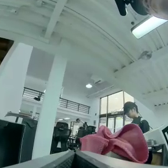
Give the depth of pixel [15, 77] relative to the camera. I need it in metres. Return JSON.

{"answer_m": 2.07}

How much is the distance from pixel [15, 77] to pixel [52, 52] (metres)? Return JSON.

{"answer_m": 1.28}

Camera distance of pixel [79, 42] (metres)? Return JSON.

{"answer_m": 1.93}

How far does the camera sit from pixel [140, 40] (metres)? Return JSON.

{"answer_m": 1.65}

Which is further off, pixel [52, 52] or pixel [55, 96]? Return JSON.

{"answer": "pixel [52, 52]"}

